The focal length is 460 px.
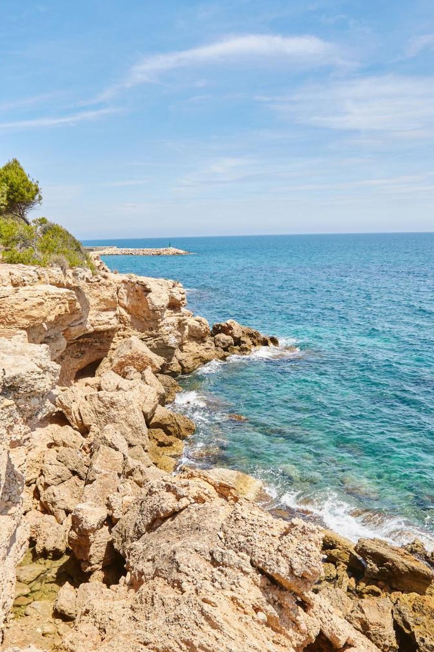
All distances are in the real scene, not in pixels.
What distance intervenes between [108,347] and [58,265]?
6.14 metres

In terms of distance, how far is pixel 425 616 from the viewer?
12.5 meters

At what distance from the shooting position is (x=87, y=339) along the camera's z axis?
29.4 m

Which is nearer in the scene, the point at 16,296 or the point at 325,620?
the point at 325,620

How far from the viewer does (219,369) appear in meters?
38.5

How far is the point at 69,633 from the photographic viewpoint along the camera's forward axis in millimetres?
9216

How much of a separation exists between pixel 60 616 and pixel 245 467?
12085 mm

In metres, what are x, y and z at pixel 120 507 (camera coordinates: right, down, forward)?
(-2.87, 5.47, 13.42)

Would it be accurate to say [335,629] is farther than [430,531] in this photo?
No

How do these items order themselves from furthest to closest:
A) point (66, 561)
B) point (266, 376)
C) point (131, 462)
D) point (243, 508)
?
1. point (266, 376)
2. point (131, 462)
3. point (66, 561)
4. point (243, 508)

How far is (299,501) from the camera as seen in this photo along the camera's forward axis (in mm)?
19245

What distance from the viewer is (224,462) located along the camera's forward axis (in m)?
22.6

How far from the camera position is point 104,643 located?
880 centimetres

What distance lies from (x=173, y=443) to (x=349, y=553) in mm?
11267

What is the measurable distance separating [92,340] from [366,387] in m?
19.5

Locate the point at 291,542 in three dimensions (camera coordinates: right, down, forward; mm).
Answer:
(1592, 4663, 9300)

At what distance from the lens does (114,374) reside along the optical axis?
24315 mm

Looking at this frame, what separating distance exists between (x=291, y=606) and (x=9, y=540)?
7371 mm

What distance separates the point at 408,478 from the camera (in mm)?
20682

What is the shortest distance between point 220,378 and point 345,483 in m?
16.8

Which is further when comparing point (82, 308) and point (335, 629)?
point (82, 308)

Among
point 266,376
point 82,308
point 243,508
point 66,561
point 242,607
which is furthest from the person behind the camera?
point 266,376

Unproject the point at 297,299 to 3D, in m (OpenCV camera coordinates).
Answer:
(12.84, -3.83, 71.74)
